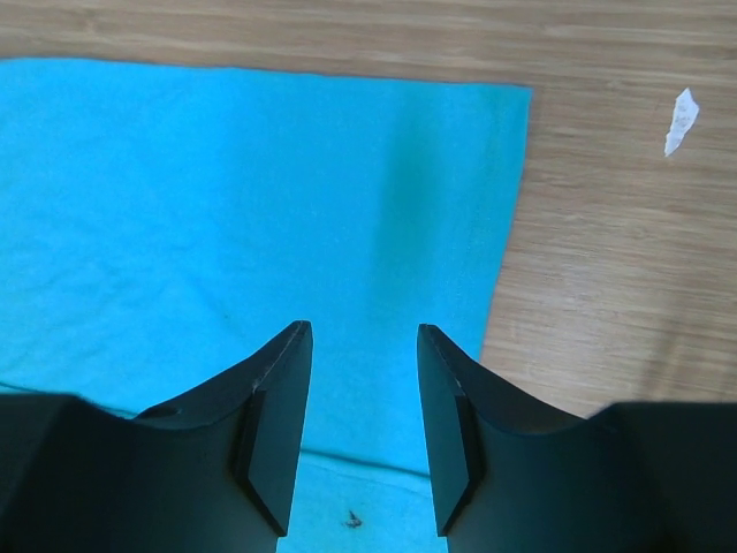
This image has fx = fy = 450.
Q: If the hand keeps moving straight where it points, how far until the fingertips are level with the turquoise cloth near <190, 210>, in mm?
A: 112 millimetres
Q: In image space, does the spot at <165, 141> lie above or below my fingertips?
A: above
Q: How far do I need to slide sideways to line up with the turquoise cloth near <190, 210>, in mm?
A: 101 millimetres left
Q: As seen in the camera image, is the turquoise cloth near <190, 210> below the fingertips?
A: no
